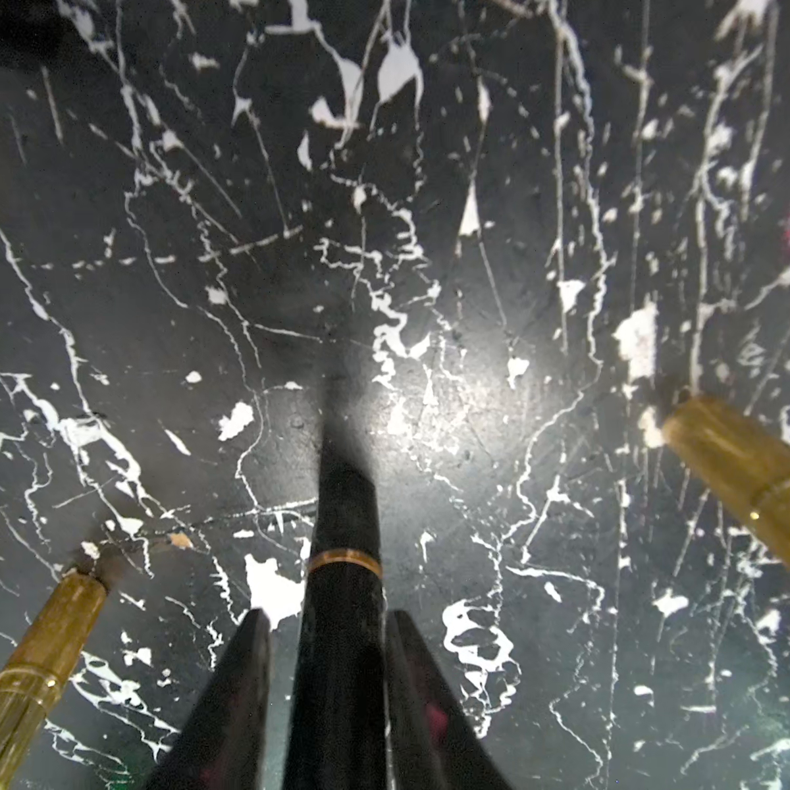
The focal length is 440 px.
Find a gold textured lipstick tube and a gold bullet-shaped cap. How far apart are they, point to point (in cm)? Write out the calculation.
Gold textured lipstick tube: pixel (787, 498), depth ≈ 9.3 cm
Gold bullet-shaped cap: pixel (32, 679), depth ≈ 13.6 cm
Difference in the image plane ≈ 19.8 cm
Depth difference = 13.6 - 9.3 = 4.3 cm
Distance = √(difference in the image plane² + depth difference²) = √(19.8² + 4.3²) = 20.3 cm
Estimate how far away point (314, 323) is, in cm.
11.6
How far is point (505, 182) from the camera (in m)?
0.100
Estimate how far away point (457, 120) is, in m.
0.095
